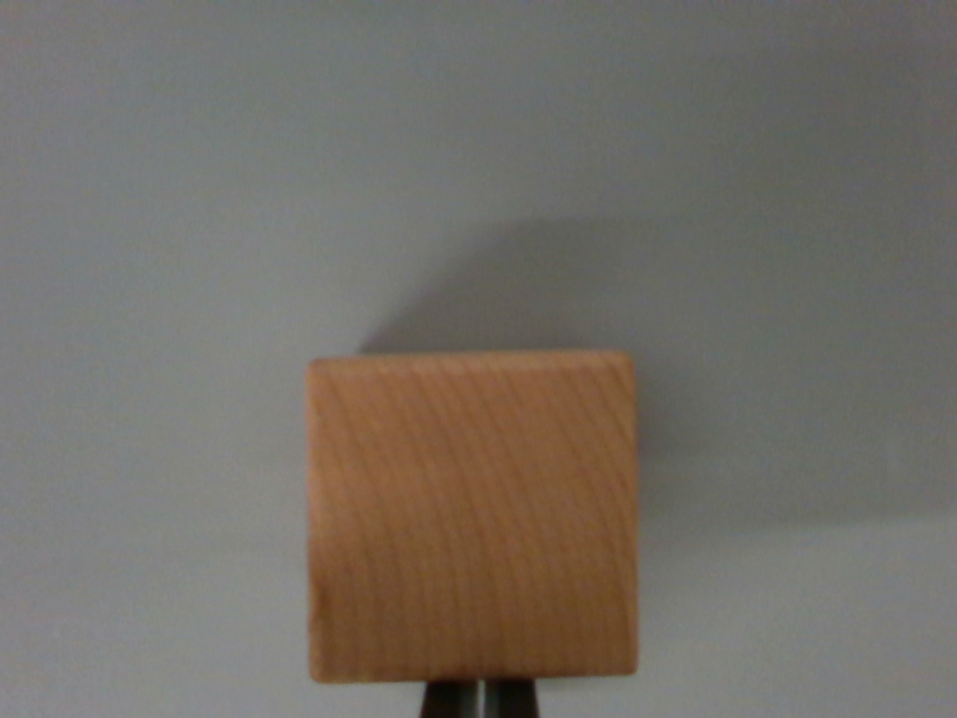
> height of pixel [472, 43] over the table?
Its height is 0.0 in.
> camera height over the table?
The camera is at 6.5 in.
